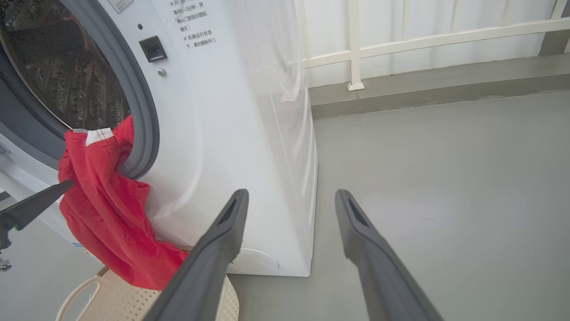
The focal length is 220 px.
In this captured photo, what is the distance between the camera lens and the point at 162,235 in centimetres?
40.2

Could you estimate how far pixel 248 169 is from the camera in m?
0.272

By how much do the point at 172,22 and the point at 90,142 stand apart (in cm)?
22.6

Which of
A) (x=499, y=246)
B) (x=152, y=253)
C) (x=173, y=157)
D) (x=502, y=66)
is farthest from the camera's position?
(x=502, y=66)

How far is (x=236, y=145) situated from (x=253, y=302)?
34.6cm

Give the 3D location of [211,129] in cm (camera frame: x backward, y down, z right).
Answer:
(-24.3, -5.3, -8.1)

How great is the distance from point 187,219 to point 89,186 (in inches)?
5.57

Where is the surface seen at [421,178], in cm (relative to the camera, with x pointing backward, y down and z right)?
(-59.0, 0.5, 37.1)

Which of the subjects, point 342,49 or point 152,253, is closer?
point 152,253

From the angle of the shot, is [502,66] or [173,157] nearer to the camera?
[173,157]

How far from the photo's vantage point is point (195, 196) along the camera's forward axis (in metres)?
0.320

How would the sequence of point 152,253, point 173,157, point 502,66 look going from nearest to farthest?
point 173,157 < point 152,253 < point 502,66

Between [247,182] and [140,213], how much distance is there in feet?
0.603

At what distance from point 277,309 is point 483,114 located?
35.91 inches

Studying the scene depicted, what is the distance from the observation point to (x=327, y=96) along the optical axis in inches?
38.88

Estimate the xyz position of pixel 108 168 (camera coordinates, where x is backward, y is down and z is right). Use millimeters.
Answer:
(-296, -11, -241)

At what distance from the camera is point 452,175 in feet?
1.887

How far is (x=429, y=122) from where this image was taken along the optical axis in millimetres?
790

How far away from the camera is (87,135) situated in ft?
1.006

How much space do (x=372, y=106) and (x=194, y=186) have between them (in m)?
0.845

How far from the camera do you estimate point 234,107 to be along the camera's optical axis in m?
0.222

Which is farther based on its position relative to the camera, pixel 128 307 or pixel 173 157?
pixel 128 307

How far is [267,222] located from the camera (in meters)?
0.333
